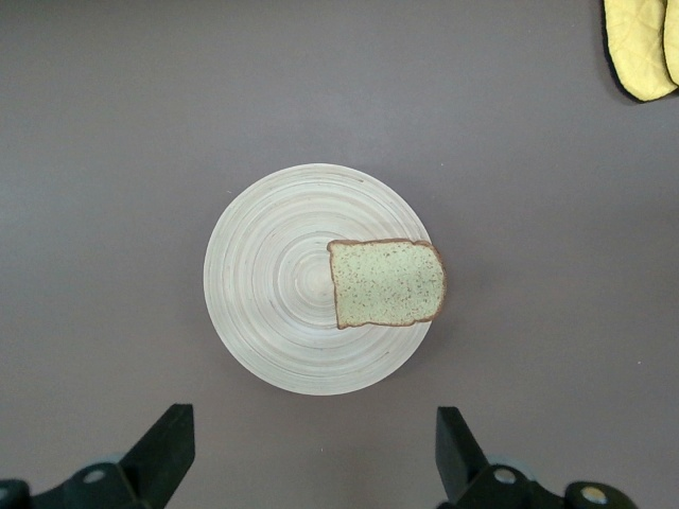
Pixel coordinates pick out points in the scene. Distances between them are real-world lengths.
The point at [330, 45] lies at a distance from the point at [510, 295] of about 400 millimetres.
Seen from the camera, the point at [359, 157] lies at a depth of 533 millimetres.
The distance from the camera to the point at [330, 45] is 512 millimetres.
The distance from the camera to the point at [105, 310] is 572 millimetres.
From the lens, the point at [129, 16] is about 514 millimetres away.
